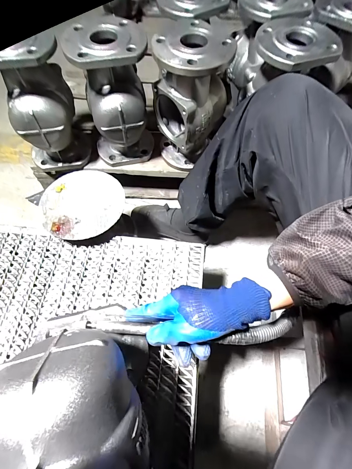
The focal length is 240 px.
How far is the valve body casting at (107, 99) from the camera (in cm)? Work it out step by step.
Endpoints: (96, 16), (147, 161)
Real size ≈ 35.8 cm
Size in the image = sqrt((147 - 96)^2 + (161 - 16)^2) = 154 px
Depth = focal length * real size / size in the image = 240 * 35.8 / 154 = 55.8 cm
